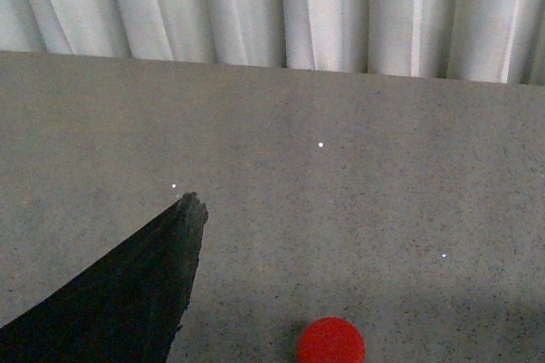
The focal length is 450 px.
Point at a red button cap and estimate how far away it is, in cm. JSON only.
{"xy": [331, 353], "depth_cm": 24.6}
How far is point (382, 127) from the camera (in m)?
0.576
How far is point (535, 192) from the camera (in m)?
0.462
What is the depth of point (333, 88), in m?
0.677
